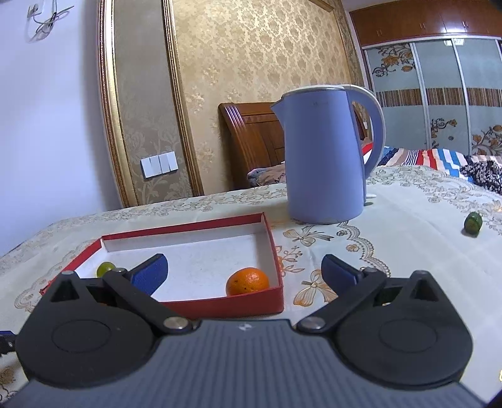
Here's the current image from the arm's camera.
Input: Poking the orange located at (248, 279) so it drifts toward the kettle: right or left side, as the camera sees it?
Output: left
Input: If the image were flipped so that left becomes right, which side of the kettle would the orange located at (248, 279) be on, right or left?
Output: right
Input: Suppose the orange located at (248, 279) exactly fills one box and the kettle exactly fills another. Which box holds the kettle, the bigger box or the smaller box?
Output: the bigger box
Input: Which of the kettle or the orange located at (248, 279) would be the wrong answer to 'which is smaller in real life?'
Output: the kettle
